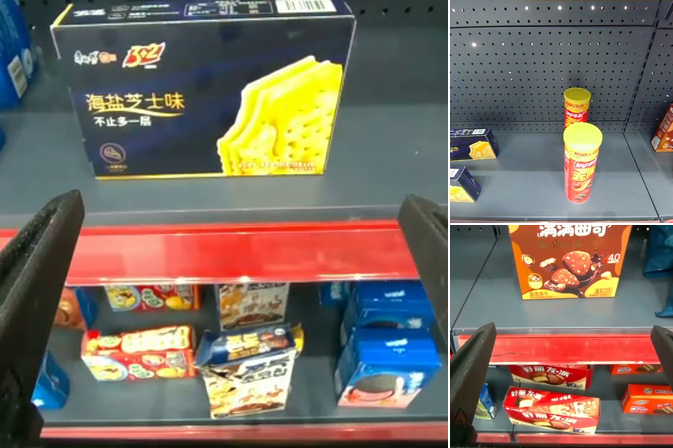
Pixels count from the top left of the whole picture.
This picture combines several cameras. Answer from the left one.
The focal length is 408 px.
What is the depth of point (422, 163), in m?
0.28
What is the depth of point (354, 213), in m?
0.25
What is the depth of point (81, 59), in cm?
22.5
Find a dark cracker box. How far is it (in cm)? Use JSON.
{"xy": [215, 92], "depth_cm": 23.5}
